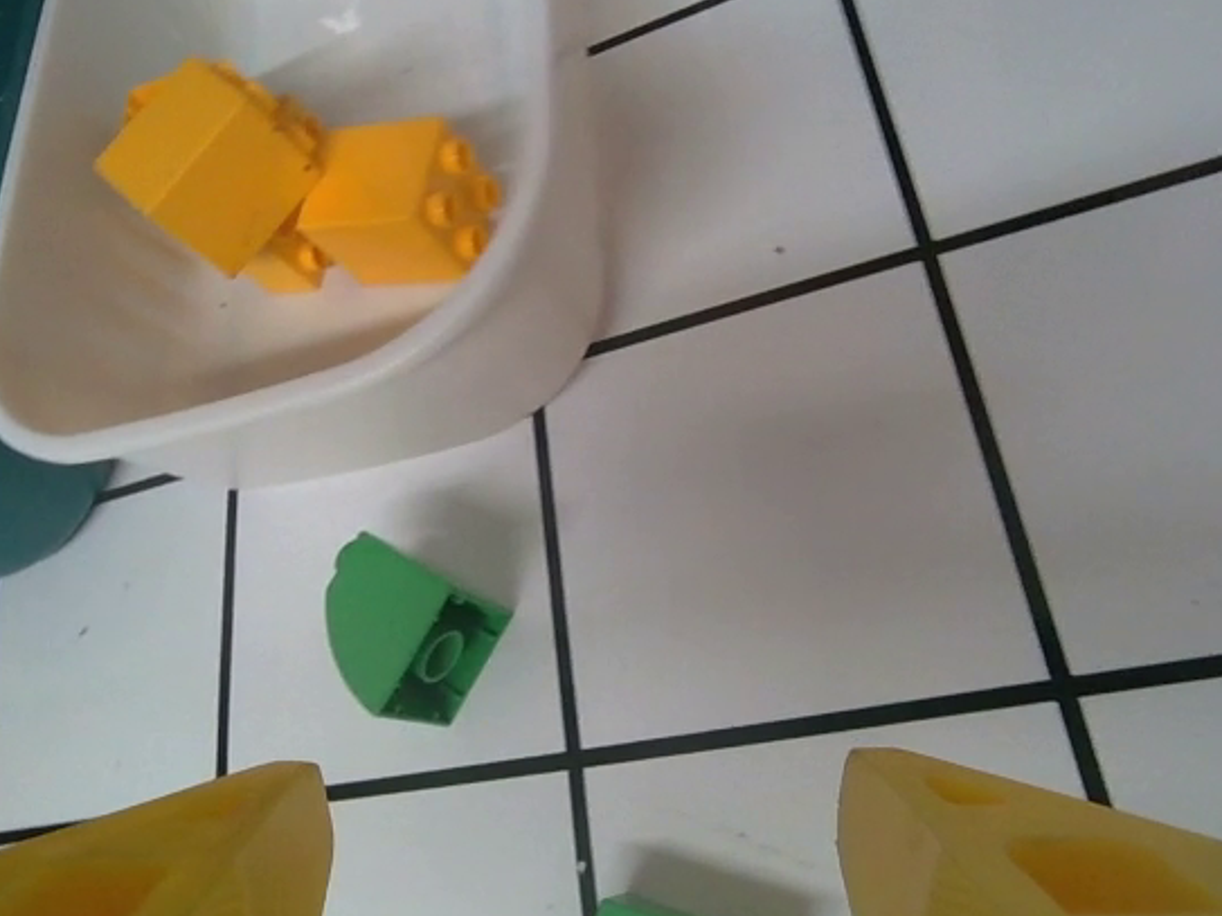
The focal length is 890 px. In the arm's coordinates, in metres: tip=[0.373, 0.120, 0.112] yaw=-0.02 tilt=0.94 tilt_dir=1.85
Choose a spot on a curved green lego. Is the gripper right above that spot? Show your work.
Curved green lego: at (412, 638)
Where the gripper would land: (769, 833)
Gap right in the image ≈ -0.064 m
Gap up in the image ≈ 0.040 m
Image right, in the arm's axes = (cos(yaw), sin(yaw)) = (cos(-0.02), sin(-0.02)) = (1.000, -0.020)
Image up, in the arm's axes = (-sin(yaw), cos(yaw)) = (0.020, 1.000)
Move = gap right * image right + gap up * image up = -0.064 * (1.000, -0.020) + 0.040 * (0.020, 1.000) = (-0.063, 0.041) m
Goal = tip + move = (0.373, 0.120) + (-0.063, 0.041) = (0.310, 0.161) m
Distance to move = sqrt((-0.063)^2 + 0.041^2) = 0.075 m
Lined up (within 0.02 m)? 0.075 >= 0.02, so no
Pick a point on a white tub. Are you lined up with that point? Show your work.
White tub: at (113, 349)
Where the gripper would land: (769, 833)
Gap right in the image ≈ -0.170 m
Gap up in the image ≈ 0.137 m
Image right, in the arm's axes = (cos(yaw), sin(yaw)) = (cos(-0.02), sin(-0.02)) = (1.000, -0.020)
Image up, in the arm's axes = (-sin(yaw), cos(yaw)) = (0.020, 1.000)
Move = gap right * image right + gap up * image up = -0.170 * (1.000, -0.020) + 0.137 * (0.020, 1.000) = (-0.167, 0.140) m
Goal = tip + move = (0.373, 0.120) + (-0.167, 0.140) = (0.206, 0.260) m
Distance to move = sqrt((-0.167)^2 + 0.140^2) = 0.218 m
Lined up (within 0.02 m)? 0.218 >= 0.02, so no
